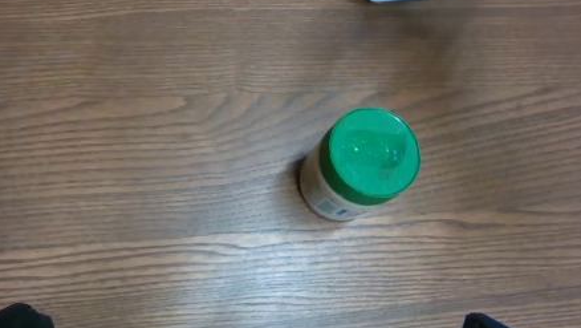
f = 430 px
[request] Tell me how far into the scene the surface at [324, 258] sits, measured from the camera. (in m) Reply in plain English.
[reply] The distance from the camera to the surface at [324, 258] is 0.353 meters.
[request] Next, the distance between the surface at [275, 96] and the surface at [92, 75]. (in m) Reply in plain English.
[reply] The real-world distance between the surface at [275, 96] and the surface at [92, 75] is approximately 0.160 meters.
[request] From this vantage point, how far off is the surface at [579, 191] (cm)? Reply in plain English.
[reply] The surface at [579, 191] appears at a camera distance of 42.6 centimeters.
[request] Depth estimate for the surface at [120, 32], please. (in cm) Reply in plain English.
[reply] The camera sees the surface at [120, 32] at a depth of 37.7 centimeters.
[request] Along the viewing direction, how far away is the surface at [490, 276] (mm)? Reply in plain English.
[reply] The surface at [490, 276] is at a depth of 380 millimeters.
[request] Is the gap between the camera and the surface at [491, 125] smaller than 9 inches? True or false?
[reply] false
